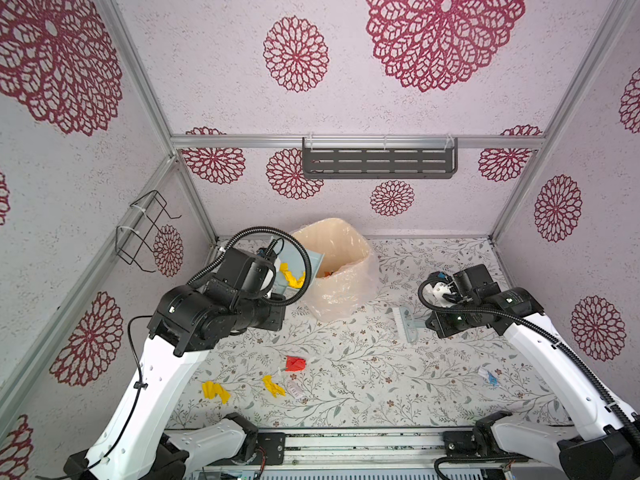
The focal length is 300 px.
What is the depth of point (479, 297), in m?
0.572
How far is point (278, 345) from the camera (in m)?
0.948
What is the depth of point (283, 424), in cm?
79.8
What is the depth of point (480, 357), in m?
0.918
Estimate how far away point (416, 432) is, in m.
0.791
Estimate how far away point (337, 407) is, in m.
0.825
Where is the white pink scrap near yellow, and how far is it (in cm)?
(295, 388), 84.8 cm
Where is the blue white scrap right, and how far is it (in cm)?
(485, 374), 86.9 cm
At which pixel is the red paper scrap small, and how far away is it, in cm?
(292, 363), 88.9 cm
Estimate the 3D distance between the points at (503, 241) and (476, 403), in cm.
71.2
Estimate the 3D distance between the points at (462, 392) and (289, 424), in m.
0.494
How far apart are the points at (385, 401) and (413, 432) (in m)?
0.102
